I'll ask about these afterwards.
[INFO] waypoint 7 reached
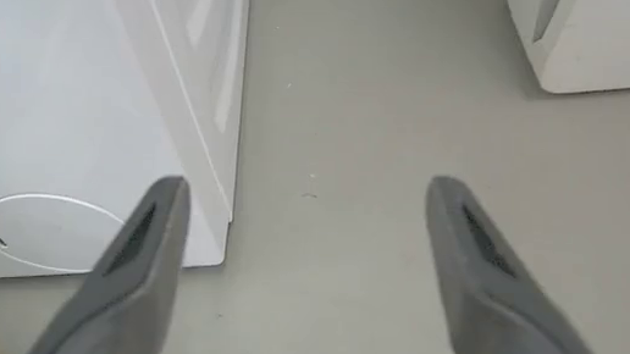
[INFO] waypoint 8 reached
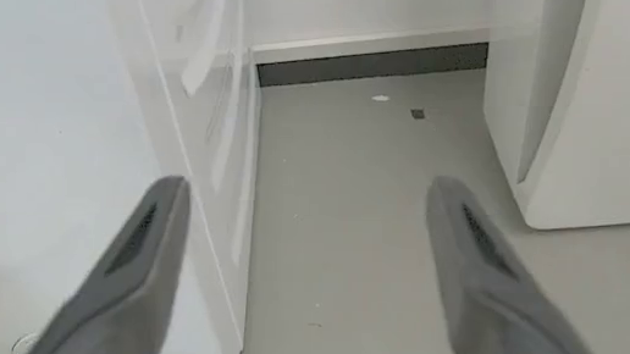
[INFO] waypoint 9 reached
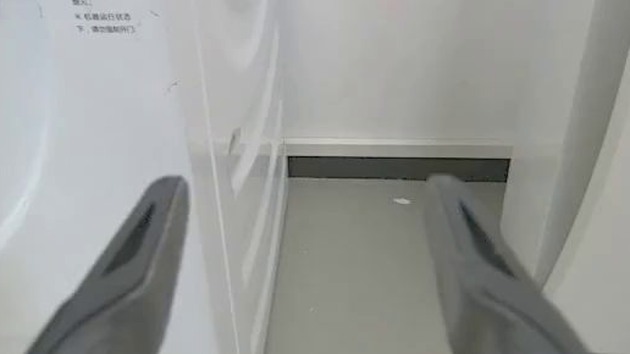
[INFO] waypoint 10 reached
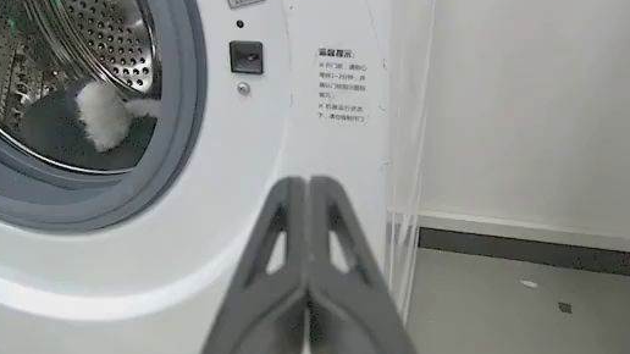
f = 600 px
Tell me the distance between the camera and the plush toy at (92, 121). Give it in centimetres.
around 56.5 cm
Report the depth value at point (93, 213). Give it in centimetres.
around 49.4 cm
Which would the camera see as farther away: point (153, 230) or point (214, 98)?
point (153, 230)
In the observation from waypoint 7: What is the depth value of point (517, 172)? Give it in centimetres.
around 55.2 cm
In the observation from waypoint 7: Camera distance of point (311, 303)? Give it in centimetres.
around 49.1 cm
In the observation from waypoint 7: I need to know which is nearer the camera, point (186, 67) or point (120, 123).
point (120, 123)
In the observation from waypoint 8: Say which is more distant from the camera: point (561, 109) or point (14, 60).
point (561, 109)
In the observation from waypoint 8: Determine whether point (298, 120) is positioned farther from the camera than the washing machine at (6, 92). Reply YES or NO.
YES
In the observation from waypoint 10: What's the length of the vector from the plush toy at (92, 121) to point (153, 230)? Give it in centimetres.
around 14.7 cm
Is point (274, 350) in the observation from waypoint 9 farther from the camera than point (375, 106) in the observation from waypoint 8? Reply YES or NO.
NO
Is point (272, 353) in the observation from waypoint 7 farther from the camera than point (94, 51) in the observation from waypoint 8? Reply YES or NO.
YES
